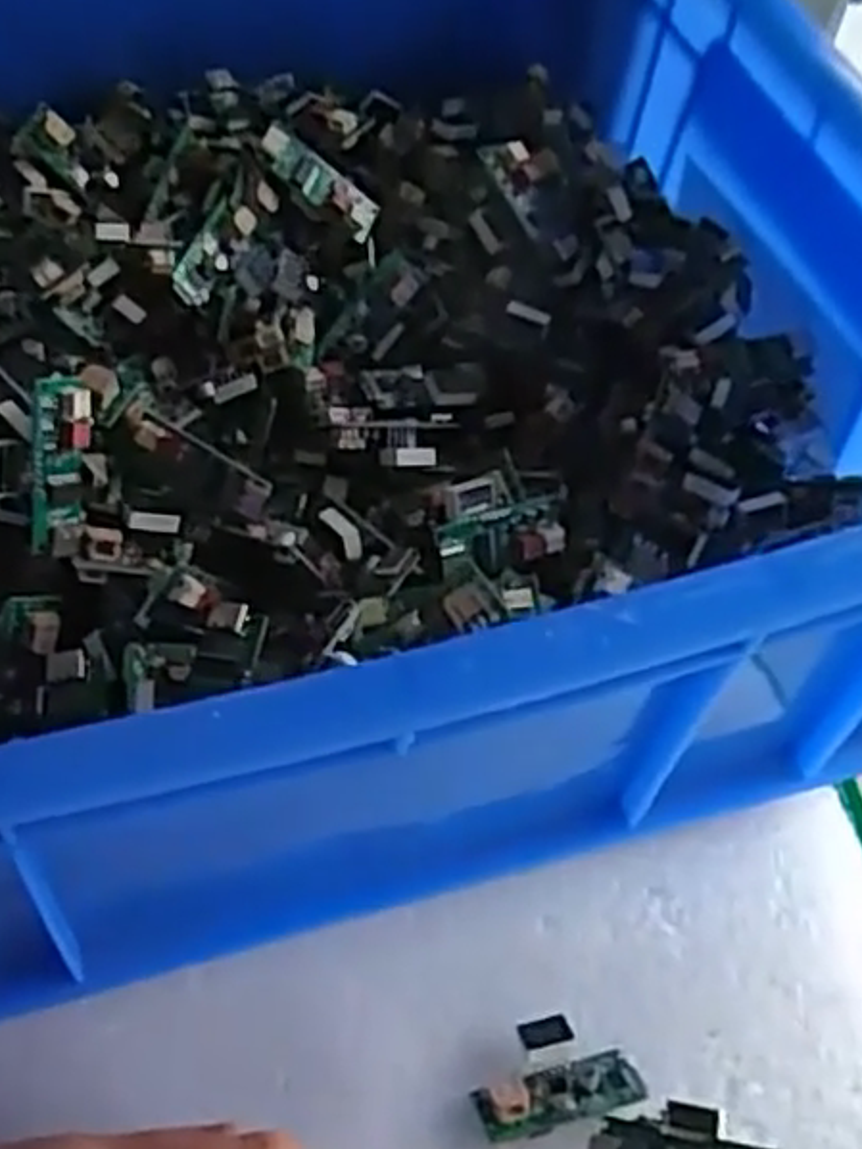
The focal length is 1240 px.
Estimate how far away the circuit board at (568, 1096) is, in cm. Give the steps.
Edge pixels: (477, 1119), (638, 1071)
Physical size ≈ 3.9 cm
Size in the image = √((638 − 477)² + (1119 − 1071)²) = 168 px
Distance from the camera = focal length × physical size / size in the image = 1240 × 3.9 / 168 = 28.8 cm
